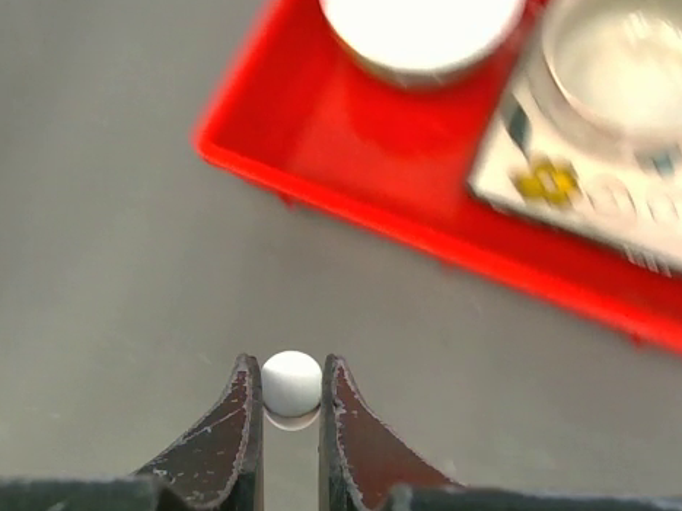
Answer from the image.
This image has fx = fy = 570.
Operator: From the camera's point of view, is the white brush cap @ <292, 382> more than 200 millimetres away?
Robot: no
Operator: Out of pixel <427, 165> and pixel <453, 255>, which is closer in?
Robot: pixel <453, 255>
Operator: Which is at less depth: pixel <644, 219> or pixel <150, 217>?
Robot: pixel <644, 219>
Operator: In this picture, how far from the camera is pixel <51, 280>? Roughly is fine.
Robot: 517 millimetres
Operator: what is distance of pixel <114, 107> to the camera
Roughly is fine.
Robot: 569 millimetres
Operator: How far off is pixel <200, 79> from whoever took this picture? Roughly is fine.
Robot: 566 millimetres
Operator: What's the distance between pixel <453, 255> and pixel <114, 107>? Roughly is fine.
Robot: 382 millimetres
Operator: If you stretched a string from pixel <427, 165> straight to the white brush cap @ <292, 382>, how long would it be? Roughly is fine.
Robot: 402 millimetres
